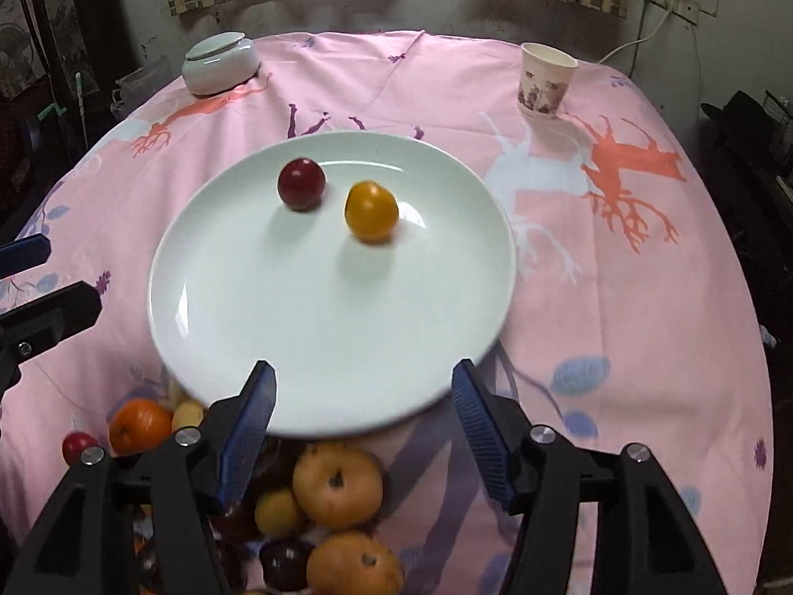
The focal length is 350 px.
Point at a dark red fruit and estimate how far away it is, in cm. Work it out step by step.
Pixel: (301, 184)
Edges: (293, 211), (308, 158)
Size in the image = √((308 - 293)² + (211 - 158)²) = 55 px
Physical size ≈ 4.5 cm
Depth = focal length × physical size / size in the image = 350 × 4.5 / 55 = 28.6 cm
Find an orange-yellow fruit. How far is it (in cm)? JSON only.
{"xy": [371, 211], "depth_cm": 23.8}
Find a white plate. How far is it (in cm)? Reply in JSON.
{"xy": [314, 333], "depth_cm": 21.9}
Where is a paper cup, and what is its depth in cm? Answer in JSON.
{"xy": [545, 80], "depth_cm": 31.7}
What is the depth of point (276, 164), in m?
0.298
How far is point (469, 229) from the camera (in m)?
0.245
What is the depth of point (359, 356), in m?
0.208
